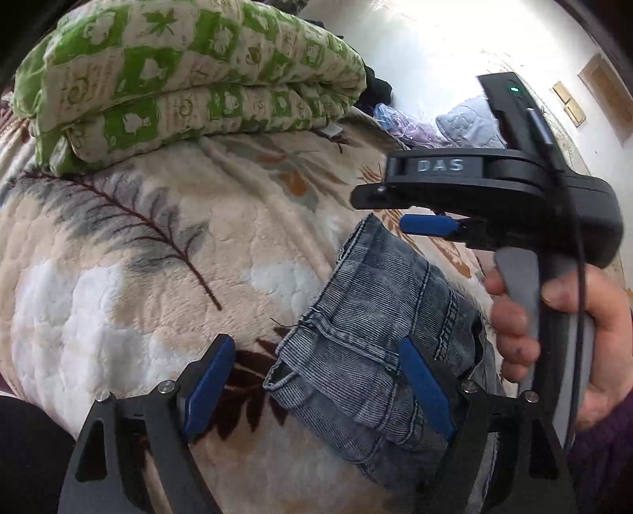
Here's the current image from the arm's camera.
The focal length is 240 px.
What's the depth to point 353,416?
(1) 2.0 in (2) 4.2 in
2
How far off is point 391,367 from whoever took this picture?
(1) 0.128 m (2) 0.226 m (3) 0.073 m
1
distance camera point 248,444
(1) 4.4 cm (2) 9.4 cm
2
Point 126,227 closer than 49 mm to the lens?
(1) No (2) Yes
1
